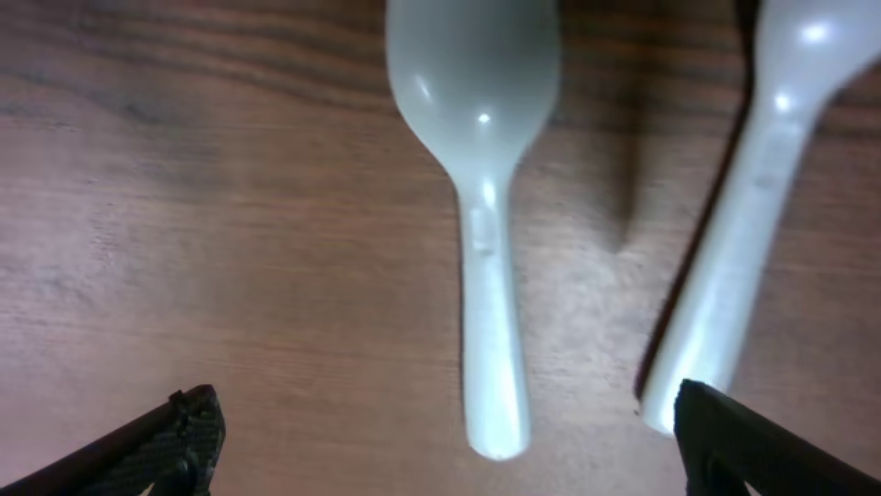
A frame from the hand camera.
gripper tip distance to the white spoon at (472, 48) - 7 cm
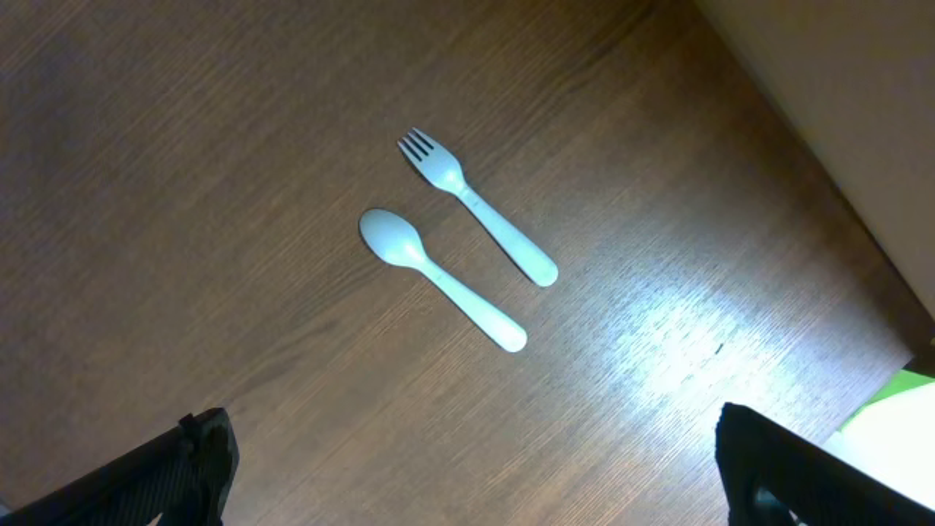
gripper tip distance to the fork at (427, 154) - 28 cm
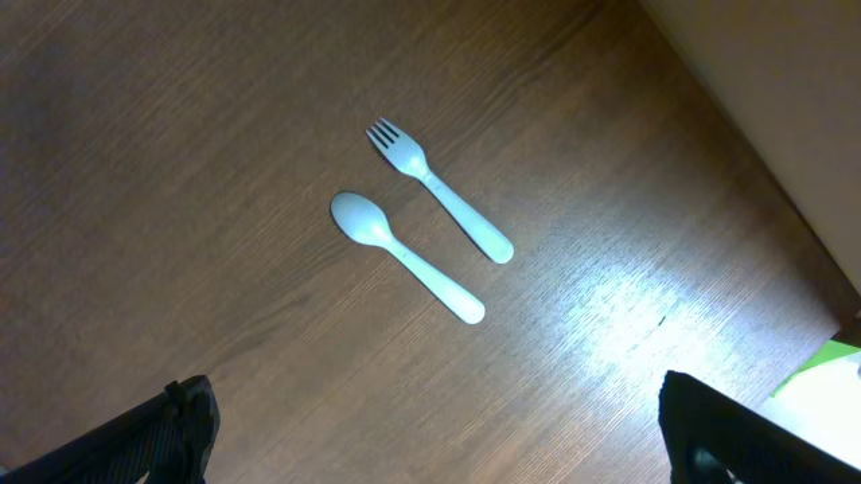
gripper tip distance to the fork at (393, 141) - 28 cm
